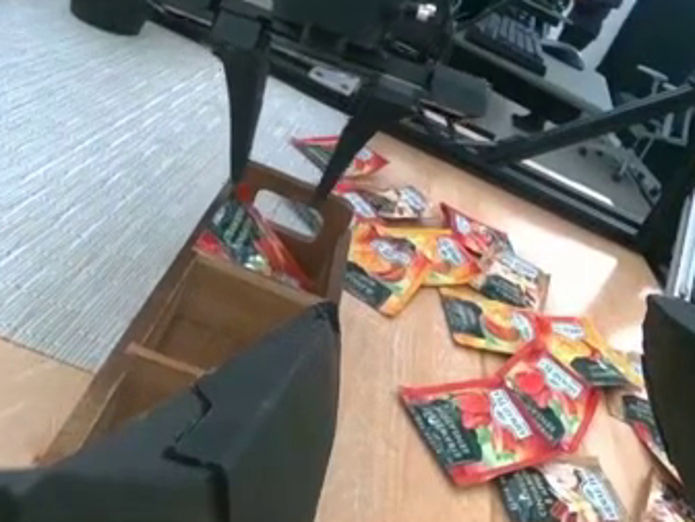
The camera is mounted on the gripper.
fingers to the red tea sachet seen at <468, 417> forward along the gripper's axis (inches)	8.2
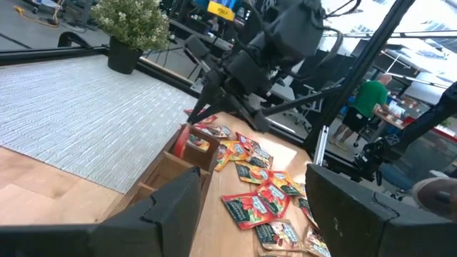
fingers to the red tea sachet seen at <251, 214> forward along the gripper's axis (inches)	7.6
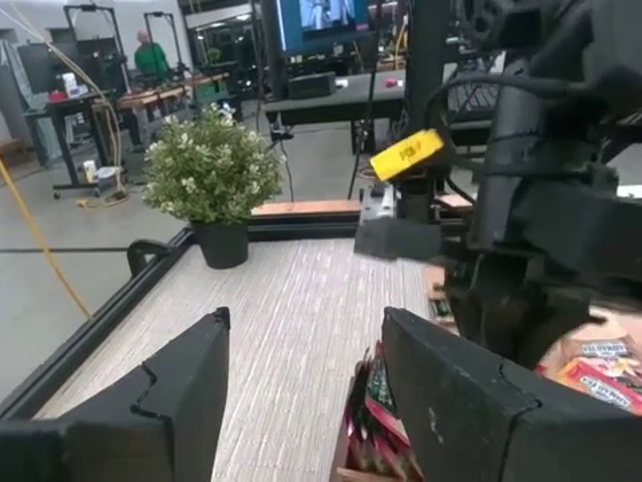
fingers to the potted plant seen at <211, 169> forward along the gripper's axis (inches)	17.0
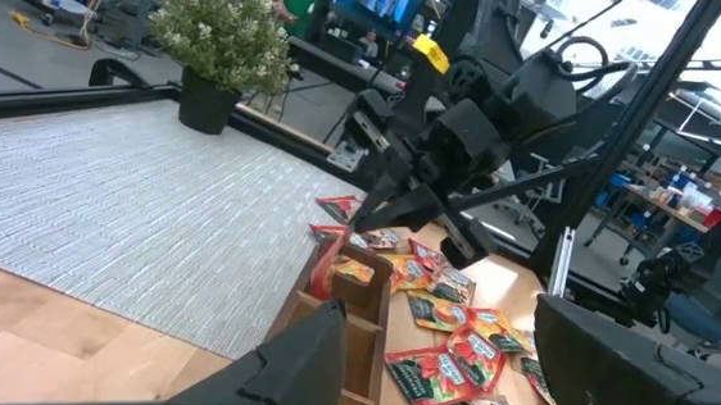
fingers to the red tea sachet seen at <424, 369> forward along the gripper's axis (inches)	8.2
